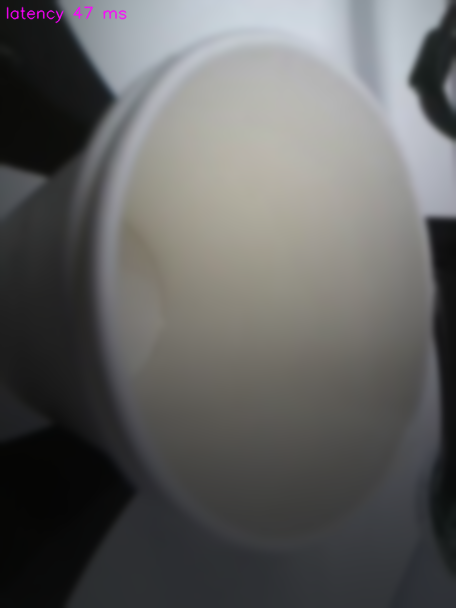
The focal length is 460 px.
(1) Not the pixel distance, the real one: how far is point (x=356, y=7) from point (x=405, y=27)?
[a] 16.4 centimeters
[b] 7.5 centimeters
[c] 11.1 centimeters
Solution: c
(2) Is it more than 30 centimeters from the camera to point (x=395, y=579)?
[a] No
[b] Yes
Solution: b
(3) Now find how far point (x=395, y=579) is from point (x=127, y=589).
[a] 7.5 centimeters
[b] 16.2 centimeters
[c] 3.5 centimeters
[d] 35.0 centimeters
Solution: d
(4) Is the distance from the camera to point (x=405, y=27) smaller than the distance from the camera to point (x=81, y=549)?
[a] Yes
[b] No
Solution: b
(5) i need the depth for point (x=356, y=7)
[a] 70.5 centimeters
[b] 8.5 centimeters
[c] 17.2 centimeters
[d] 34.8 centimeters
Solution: d
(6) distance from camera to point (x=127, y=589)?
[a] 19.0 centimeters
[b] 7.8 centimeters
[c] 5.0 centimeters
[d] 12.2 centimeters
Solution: a
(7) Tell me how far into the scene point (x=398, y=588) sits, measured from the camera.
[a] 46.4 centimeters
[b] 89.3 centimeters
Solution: a
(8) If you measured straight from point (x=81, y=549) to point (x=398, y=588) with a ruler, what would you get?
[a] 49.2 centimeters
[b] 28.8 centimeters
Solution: a
